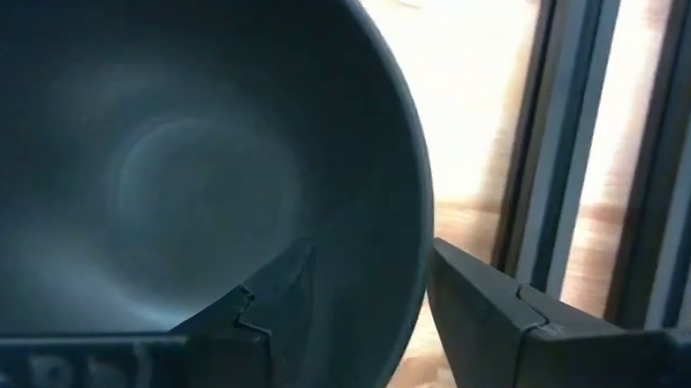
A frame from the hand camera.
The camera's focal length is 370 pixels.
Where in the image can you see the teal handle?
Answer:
no teal handle visible
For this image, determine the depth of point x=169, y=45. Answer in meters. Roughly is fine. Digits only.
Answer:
0.14
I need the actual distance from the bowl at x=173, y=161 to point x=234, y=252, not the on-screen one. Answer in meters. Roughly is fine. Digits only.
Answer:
0.04
